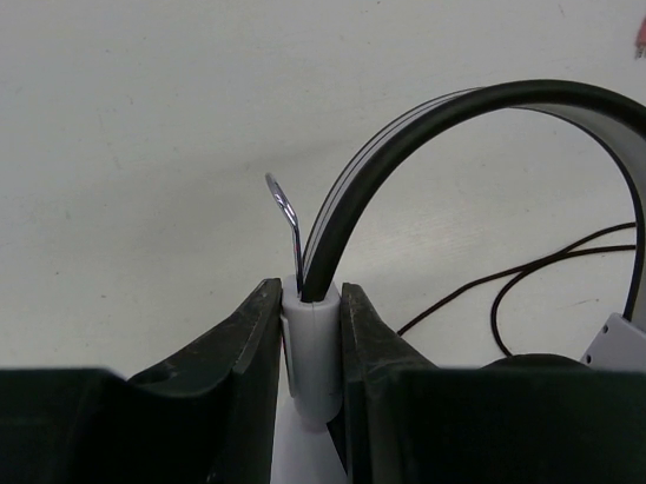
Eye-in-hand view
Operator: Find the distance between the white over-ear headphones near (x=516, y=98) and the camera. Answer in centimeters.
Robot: roughly 13.2 cm
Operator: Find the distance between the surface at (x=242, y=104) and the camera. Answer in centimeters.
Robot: roughly 43.7 cm
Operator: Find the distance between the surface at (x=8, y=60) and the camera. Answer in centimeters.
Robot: roughly 44.6 cm
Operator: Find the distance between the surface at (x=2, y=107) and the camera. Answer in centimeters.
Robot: roughly 43.9 cm
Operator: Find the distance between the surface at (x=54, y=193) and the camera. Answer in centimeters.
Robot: roughly 42.5 cm
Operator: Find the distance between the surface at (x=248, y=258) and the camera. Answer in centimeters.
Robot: roughly 41.4 cm
